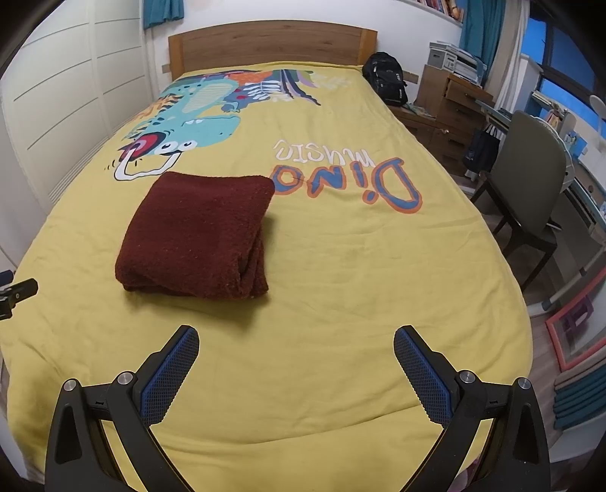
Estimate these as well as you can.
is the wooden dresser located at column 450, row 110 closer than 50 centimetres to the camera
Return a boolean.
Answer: False
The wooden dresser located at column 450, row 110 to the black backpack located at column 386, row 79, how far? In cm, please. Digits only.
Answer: 52.8
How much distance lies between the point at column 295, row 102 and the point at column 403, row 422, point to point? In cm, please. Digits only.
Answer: 114.2
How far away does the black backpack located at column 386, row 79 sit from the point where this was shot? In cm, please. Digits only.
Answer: 120.1
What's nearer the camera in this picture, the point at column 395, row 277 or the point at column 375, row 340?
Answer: point at column 375, row 340
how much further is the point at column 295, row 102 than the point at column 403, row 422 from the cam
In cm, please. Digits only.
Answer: 66.1
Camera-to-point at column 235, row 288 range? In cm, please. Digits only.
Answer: 26.5
